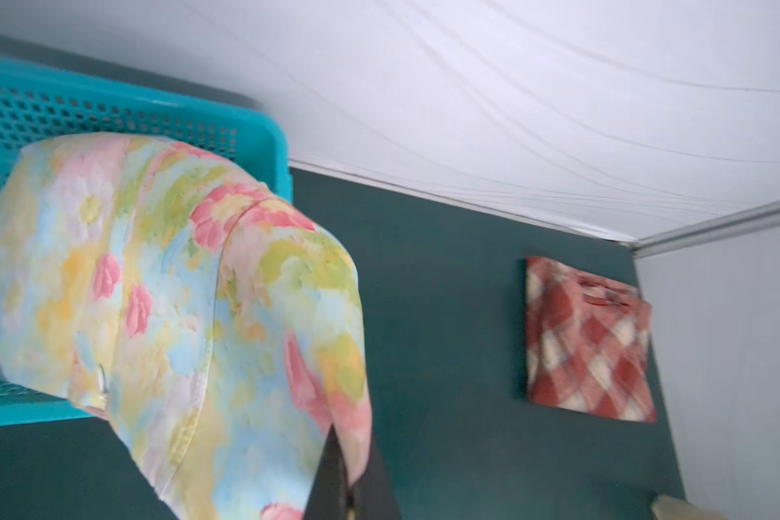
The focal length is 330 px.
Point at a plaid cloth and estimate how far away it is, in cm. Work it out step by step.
Location: (588, 318)
Edge pixels: (591, 274), (591, 413)
Size in pixels = 413 − 274 = 139 px
Real size ≈ 22.0 cm
Distance from the camera = focal length × real size ÷ size in pixels = 330 × 22.0 ÷ 139 = 52.2 cm
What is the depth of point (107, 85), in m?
0.274
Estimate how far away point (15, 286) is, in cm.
23.3
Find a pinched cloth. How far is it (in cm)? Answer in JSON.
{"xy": [176, 304], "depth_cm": 16.7}
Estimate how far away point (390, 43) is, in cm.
27.9
